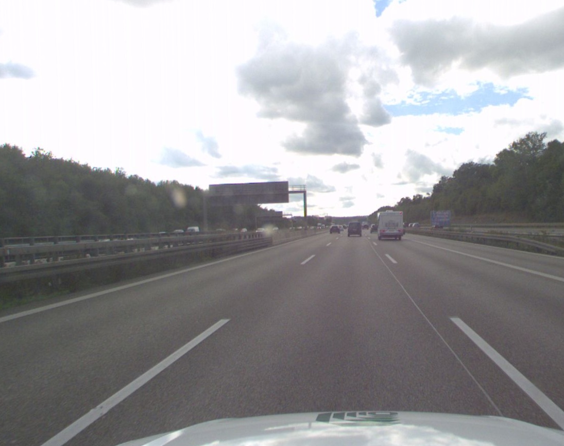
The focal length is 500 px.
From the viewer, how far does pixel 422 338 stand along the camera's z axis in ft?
21.0

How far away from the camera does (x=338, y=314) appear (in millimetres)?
8471

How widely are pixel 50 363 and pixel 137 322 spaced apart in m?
2.45

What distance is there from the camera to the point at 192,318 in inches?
341

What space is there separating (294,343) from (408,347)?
4.77 feet

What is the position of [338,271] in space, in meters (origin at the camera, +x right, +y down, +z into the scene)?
(1.90, 1.57, 16.15)

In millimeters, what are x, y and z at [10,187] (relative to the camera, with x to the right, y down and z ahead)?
(-40461, -5300, 82560)

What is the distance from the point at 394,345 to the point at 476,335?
1269mm

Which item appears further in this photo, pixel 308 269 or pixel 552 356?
pixel 308 269

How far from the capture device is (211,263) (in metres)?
21.6

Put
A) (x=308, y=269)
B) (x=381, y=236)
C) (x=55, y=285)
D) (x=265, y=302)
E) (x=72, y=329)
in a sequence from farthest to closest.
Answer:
(x=381, y=236) > (x=308, y=269) > (x=55, y=285) > (x=265, y=302) > (x=72, y=329)

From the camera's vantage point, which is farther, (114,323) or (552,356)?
(114,323)

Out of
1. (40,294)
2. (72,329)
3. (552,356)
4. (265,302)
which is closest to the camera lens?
(552,356)

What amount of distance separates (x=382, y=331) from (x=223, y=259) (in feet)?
56.7

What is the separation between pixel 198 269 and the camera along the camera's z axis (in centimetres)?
1873

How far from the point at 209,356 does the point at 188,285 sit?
25.9ft

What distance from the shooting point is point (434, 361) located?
5.31 metres

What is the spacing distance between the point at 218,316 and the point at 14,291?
583 centimetres

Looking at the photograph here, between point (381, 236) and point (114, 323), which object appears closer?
point (114, 323)

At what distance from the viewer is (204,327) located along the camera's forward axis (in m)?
7.85

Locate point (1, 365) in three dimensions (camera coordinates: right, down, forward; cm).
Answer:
(-308, 158, 612)

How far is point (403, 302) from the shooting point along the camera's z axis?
950 cm

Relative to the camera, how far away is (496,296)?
31.7ft
